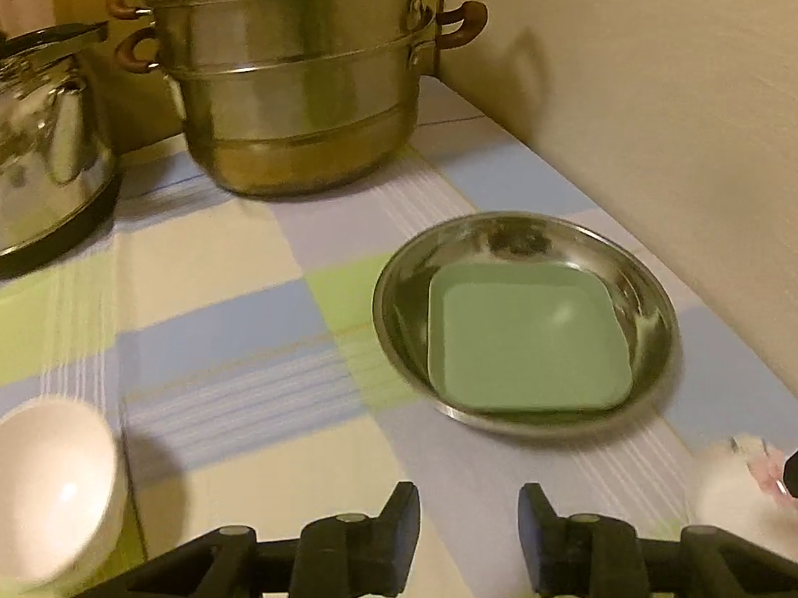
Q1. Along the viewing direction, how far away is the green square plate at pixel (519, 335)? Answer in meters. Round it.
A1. about 0.39 m

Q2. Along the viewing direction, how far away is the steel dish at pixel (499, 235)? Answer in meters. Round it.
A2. about 0.42 m

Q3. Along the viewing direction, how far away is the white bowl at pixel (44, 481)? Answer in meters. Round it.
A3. about 0.26 m

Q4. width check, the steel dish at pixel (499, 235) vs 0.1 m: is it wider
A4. yes

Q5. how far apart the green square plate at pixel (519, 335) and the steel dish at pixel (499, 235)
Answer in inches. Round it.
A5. about 4 in

